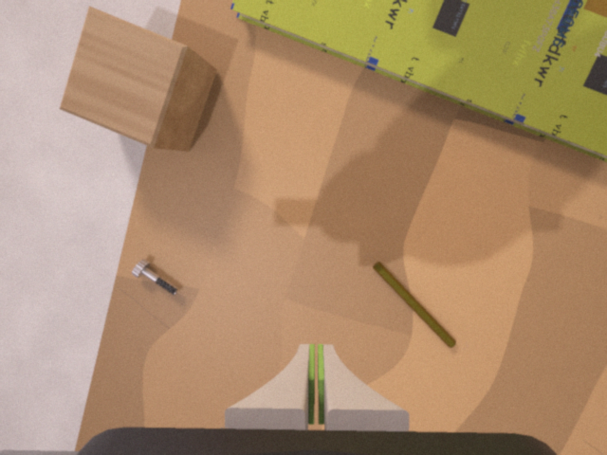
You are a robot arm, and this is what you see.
What depth does the camera see the bolt at pixel (152, 276) at?
about 20.8 cm
What distance is there between the block at pixel (137, 82) and pixel (505, 378)?
about 21.7 cm
How far away from the viewer does pixel (511, 303) sit?
about 20.1 cm
Report the depth value at the block at pixel (137, 82).
about 16.0 cm
In this picture, how far from the camera is pixel (455, 408)?
about 21.2 cm
What is the depth value of pixel (505, 378)?
about 20.7 cm
distance camera pixel (118, 84)
about 16.0 cm
